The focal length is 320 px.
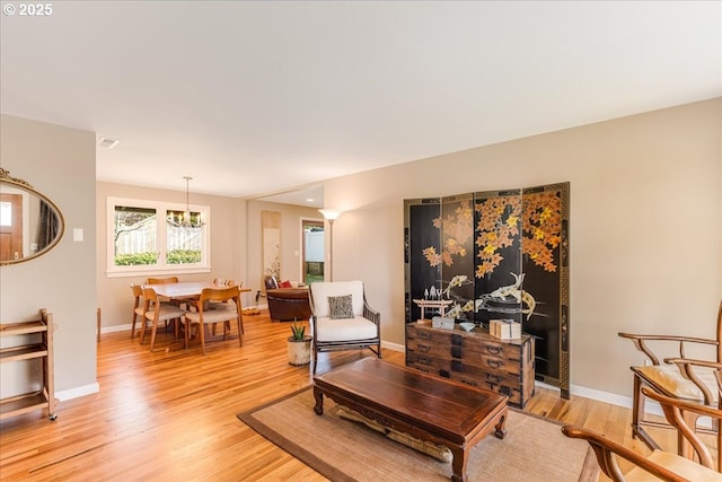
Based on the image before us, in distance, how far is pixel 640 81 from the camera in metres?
2.21

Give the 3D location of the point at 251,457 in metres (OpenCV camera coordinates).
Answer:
(-0.71, 1.39, 2.07)

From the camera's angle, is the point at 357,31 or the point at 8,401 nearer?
the point at 357,31

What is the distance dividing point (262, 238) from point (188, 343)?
10.4 feet

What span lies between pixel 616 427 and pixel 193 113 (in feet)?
13.6

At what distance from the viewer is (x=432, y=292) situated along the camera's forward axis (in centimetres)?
384

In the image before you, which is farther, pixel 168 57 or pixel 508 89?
pixel 508 89

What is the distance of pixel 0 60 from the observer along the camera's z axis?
1.91 meters

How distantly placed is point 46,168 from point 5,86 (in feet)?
2.77

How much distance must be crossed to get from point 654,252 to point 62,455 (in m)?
4.58

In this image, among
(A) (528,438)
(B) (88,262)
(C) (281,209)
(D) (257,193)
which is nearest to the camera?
(A) (528,438)

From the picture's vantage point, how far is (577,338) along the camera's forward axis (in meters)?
2.98

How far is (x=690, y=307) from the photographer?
8.20 feet

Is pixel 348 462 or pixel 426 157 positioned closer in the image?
pixel 348 462

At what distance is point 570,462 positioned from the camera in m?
2.01

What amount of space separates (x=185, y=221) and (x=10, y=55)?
4343 millimetres

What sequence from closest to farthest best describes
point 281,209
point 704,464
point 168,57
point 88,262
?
point 704,464 → point 168,57 → point 88,262 → point 281,209

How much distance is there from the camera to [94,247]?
122 inches

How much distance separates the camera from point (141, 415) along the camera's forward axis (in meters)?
2.60

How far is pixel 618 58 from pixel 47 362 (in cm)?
460

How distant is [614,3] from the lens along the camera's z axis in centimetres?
150

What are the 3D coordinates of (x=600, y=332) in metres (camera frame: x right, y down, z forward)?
(2.14, 0.81, 2.87)

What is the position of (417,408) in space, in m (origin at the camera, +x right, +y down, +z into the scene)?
(0.36, 1.05, 2.03)
